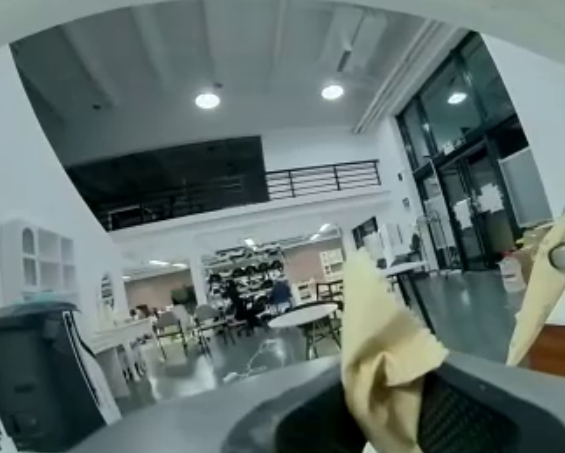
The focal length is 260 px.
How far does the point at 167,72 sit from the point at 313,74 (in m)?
3.69

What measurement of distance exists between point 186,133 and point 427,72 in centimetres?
622.6

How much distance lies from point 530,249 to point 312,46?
19.838 feet

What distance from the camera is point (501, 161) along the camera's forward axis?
3.40 meters

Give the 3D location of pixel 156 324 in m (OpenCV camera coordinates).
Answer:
(-2.419, 1.774, 4.967)

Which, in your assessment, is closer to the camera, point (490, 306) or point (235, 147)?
point (490, 306)

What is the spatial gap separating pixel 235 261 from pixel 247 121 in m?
3.75

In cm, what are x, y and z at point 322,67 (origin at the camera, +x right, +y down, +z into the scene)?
(77.8, -401.1, 606.8)

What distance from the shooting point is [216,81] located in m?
6.50

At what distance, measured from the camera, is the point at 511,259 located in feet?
8.08

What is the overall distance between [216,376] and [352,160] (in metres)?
6.36

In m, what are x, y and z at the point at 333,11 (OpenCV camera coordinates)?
(0.680, -4.331, 4.413)

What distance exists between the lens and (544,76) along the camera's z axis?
1991 millimetres

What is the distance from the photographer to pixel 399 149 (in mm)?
6286

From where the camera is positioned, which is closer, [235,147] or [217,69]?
[217,69]

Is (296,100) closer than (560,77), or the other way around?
(560,77)

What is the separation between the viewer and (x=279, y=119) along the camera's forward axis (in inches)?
291.57

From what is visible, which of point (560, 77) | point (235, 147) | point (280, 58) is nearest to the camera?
point (560, 77)

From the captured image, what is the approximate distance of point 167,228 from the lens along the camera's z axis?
6672mm

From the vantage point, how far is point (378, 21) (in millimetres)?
4265

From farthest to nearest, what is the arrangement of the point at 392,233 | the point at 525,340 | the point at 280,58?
the point at 392,233
the point at 280,58
the point at 525,340

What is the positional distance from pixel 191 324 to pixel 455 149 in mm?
6614

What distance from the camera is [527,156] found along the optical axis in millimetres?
2867
